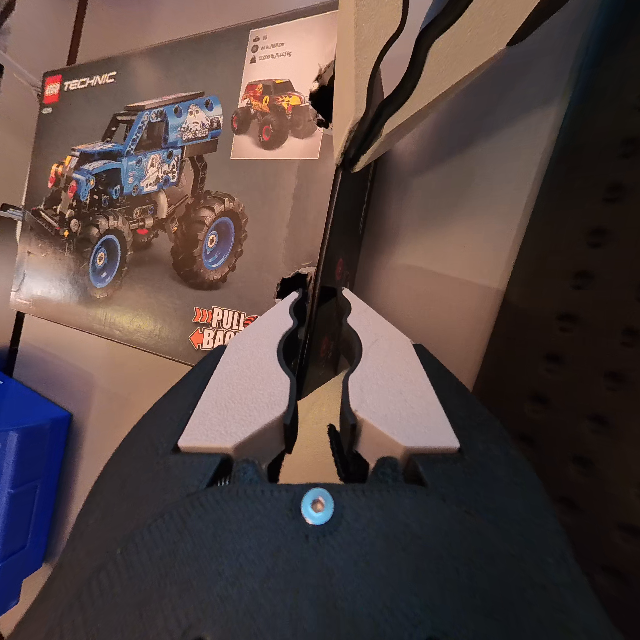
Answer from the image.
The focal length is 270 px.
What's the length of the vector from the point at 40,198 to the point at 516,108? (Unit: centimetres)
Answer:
Around 33.6 cm.
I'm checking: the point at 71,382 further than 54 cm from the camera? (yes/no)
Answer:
No.
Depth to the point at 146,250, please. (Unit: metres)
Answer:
Around 0.166 m.
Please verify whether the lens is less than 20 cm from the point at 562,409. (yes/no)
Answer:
Yes.
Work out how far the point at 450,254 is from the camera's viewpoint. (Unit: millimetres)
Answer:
Around 171 mm.
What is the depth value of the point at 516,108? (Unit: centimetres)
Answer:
Around 16.1 cm.
